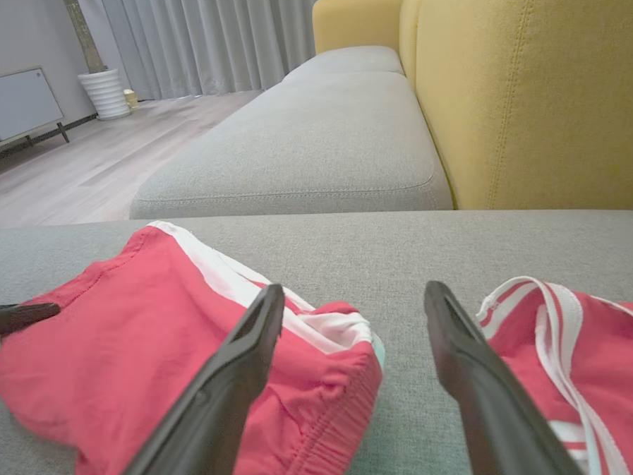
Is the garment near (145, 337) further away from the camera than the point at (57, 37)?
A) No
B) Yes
A

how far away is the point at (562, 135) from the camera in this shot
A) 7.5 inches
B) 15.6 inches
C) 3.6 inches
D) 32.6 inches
B

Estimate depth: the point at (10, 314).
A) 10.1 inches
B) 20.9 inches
A

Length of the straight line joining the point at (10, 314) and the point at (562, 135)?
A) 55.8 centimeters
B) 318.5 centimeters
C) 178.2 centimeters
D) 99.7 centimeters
A

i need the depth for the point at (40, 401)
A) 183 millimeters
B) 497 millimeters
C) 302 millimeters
A

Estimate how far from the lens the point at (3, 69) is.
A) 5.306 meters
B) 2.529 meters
B

